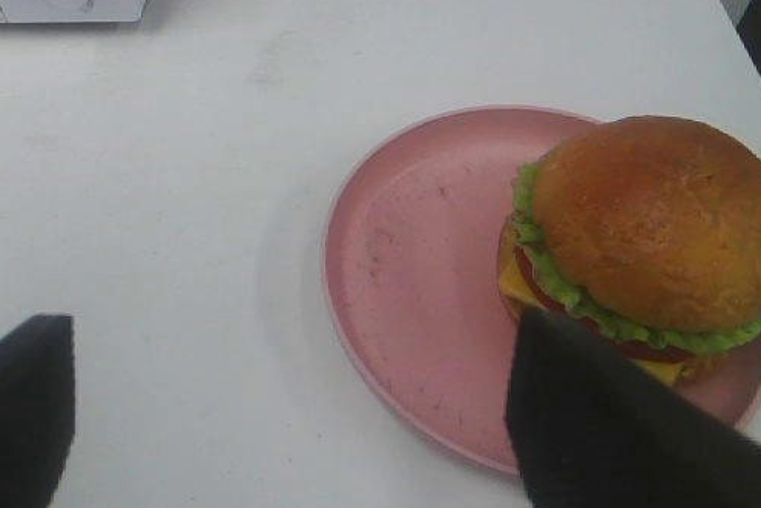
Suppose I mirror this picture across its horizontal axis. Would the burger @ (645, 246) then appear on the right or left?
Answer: right
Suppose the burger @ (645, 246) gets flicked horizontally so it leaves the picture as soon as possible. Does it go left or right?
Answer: right
